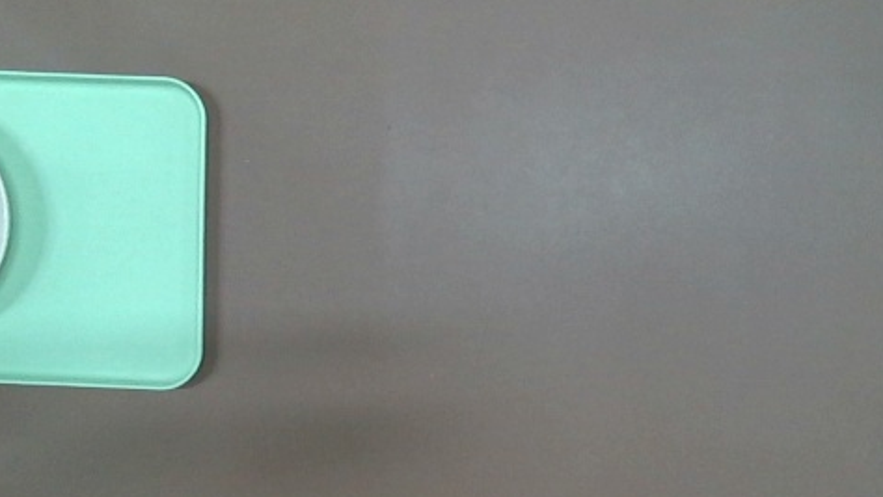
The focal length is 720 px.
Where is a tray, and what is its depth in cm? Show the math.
Position in the image: (92, 304)
Opposite edges: (27, 382), (36, 73)
Apparent size = √((36 - 27)² + (382 - 73)²) = 309 px
Real size ≈ 26.6 cm
Distance from the camera = focal length · real size / apparent size = 720 · 26.6 / 309 = 62.0 cm
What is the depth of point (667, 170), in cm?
61.4
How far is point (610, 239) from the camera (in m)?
0.618
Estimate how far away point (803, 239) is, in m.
0.618
